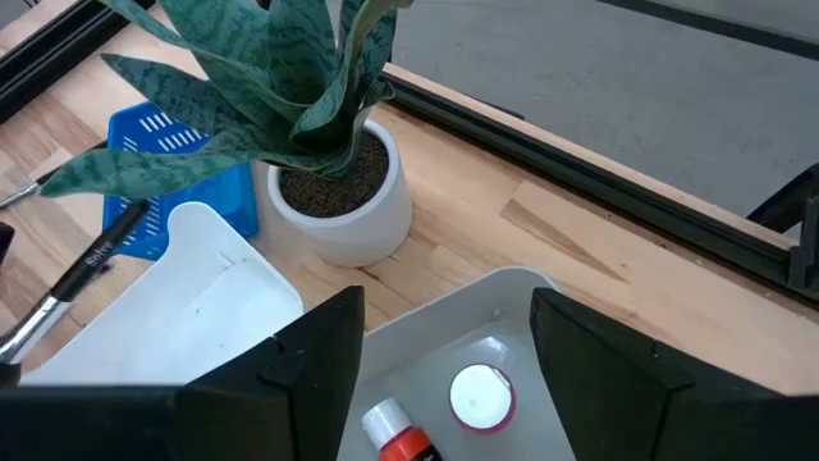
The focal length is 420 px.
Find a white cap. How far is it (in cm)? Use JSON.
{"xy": [385, 421], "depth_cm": 25.2}
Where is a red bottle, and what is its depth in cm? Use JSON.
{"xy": [402, 442], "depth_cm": 24.3}
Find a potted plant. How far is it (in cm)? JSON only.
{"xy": [269, 69], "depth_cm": 22.0}
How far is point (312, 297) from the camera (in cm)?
33.1
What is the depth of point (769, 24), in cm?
146.9
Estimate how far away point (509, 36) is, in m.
1.635
